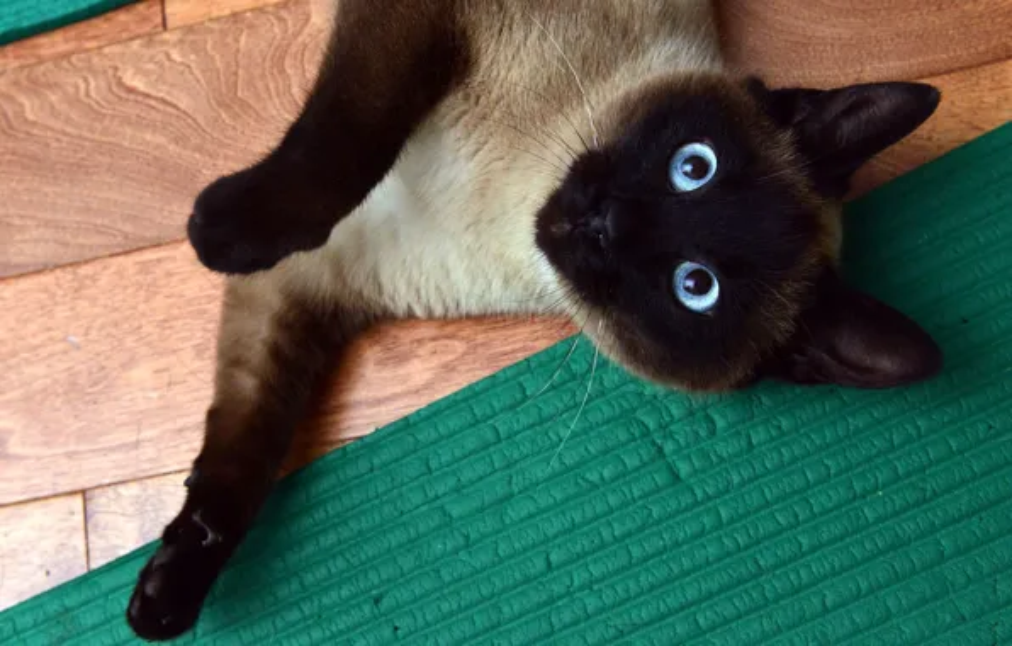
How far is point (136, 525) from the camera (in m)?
0.47
